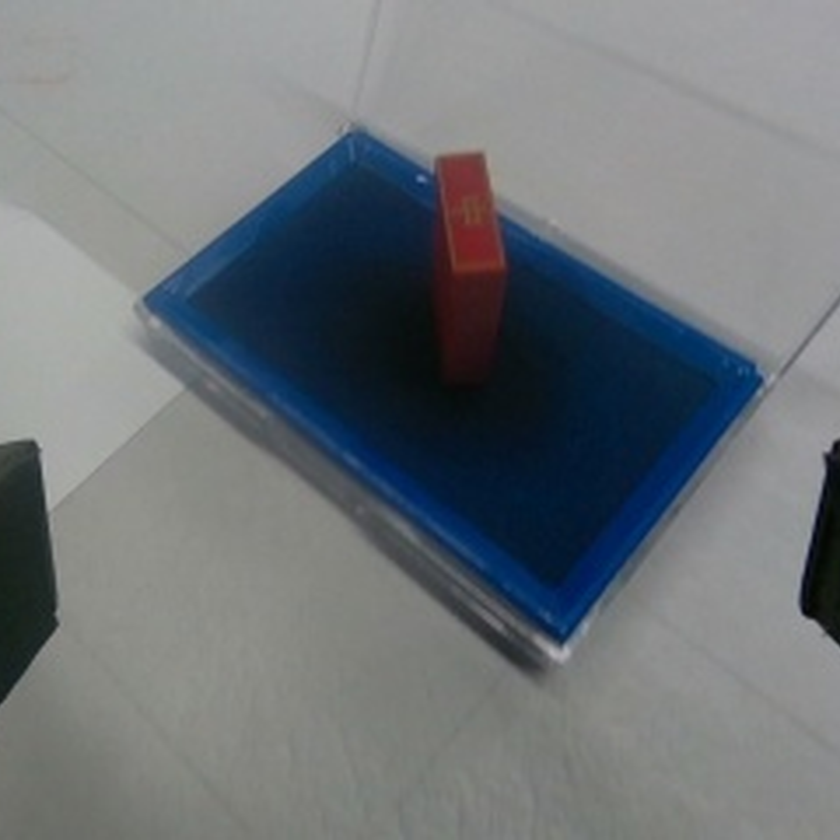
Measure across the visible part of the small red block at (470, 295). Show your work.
Physical size ≈ 5.1 cm
Edges: (470, 152), (470, 383)
Size in the image = 383 - 152 = 231 px
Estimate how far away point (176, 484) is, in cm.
19.1
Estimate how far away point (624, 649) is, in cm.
16.6
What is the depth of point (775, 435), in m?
0.19
